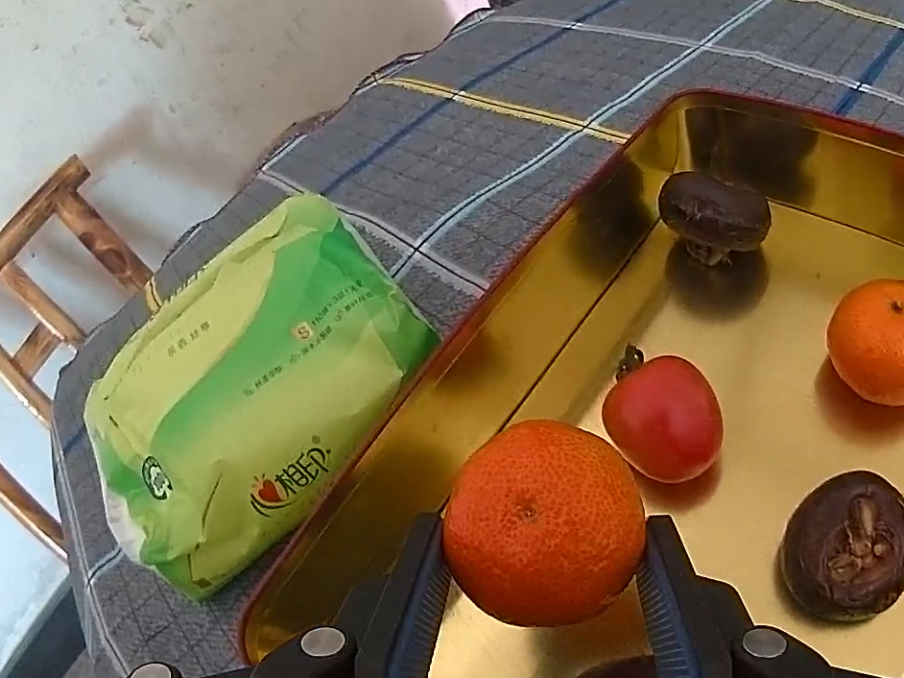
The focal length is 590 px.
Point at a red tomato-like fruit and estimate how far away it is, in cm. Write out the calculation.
Position in the image: (664, 417)
Edge pixels: (623, 366), (707, 469)
Span in pixels = √((707 - 623)² + (469 - 366)²) = 133 px
Real span ≈ 3.6 cm
Depth = focal length · real span / span in pixels = 590 · 3.6 / 133 = 16.0 cm
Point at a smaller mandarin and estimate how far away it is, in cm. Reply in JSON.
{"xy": [888, 342], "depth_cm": 14.6}
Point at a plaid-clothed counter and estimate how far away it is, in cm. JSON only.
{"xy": [778, 4], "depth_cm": 33.0}
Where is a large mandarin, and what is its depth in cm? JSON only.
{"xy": [542, 521], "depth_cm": 10.3}
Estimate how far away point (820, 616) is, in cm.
13.2
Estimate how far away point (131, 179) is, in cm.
67.2
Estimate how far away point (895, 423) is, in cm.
16.0
